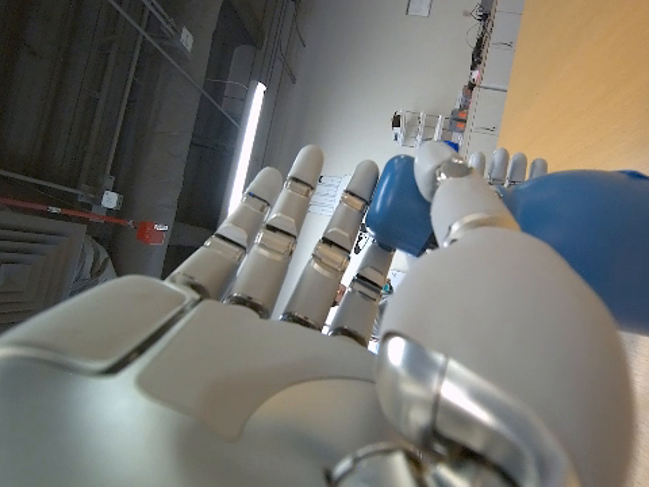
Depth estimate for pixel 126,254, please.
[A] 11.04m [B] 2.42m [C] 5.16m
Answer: B
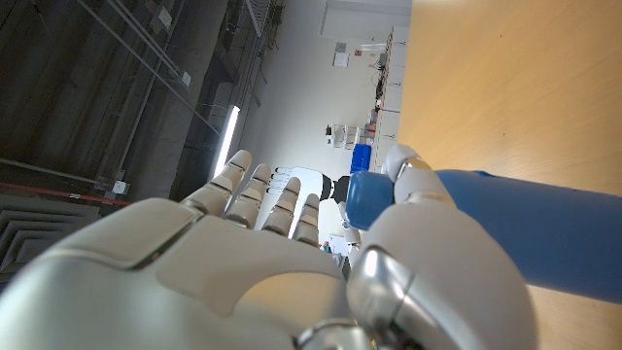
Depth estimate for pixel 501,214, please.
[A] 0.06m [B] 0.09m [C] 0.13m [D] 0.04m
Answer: C
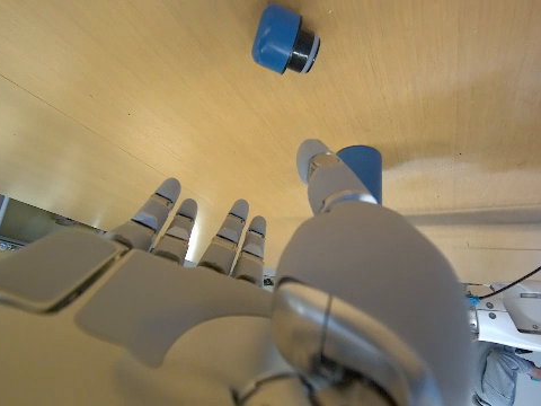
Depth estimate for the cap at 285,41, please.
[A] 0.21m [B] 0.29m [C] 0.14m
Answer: A
